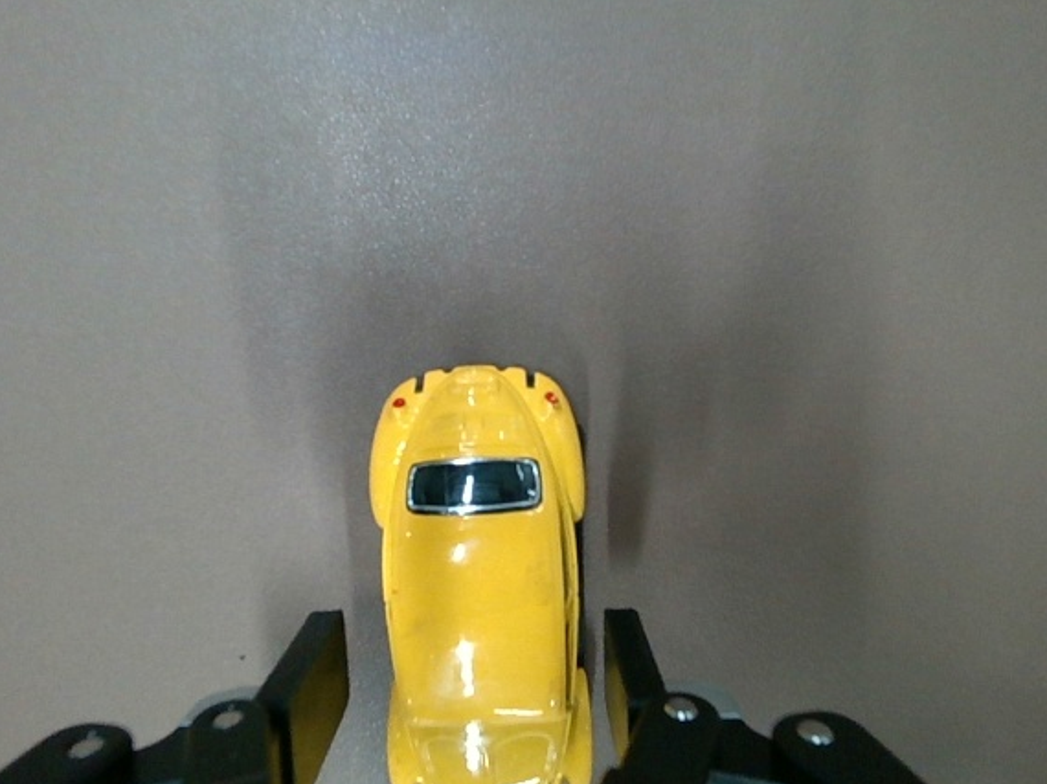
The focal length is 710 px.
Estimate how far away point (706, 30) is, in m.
0.162
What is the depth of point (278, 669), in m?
0.132
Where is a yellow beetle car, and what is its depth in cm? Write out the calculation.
Pixel: (478, 487)
Opposite edges: (385, 592), (580, 587)
Size in pixels = sqrt((580 - 385)^2 + (592 - 587)^2) = 195 px
Real size: about 4.1 cm
Depth = focal length * real size / size in pixels = 710 * 4.1 / 195 = 14.9 cm
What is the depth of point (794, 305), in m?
0.171
